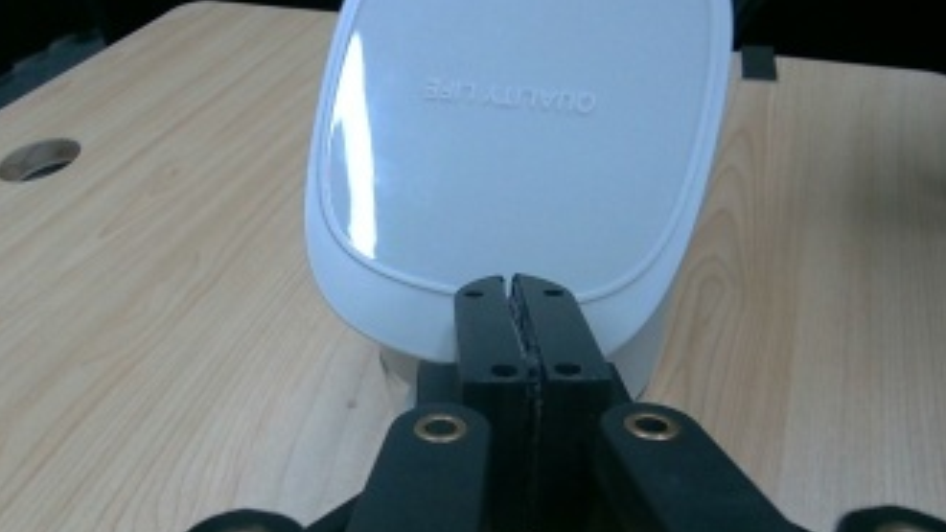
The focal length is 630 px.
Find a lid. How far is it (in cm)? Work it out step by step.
Position in the image: (521, 139)
Edges: (311, 137), (703, 197)
Size in the image = √((703 - 311)² + (197 - 137)²) = 397 px
True size ≈ 9.6 cm
Depth = focal length · true size / size in the image = 630 · 9.6 / 397 = 15.2 cm
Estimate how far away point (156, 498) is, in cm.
22.0
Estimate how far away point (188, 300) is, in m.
0.290
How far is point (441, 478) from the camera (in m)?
0.068
